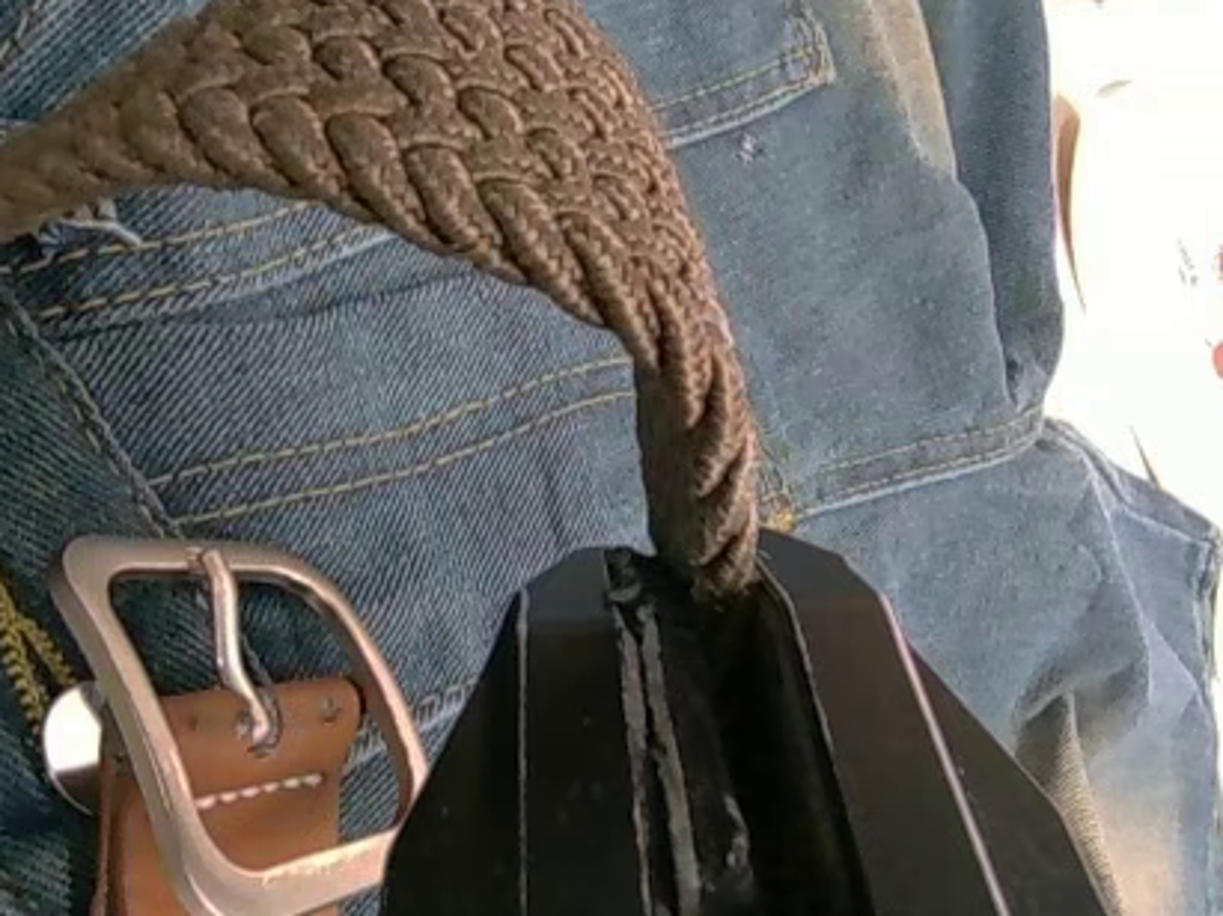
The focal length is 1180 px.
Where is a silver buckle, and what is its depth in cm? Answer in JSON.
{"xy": [224, 896], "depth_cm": 11.3}
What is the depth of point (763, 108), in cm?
26.9
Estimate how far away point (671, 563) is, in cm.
8.5
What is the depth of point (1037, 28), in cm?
36.0
